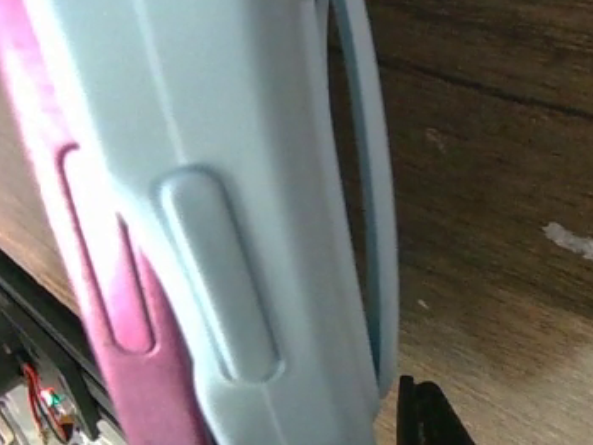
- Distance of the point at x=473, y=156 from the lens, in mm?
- 96 mm
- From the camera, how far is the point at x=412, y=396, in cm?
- 8.5 cm
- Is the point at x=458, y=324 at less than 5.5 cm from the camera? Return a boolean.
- false
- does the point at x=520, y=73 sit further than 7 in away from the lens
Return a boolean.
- false
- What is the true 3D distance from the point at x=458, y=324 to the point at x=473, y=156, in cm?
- 3.6 cm
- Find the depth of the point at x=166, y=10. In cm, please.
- 3.7 cm
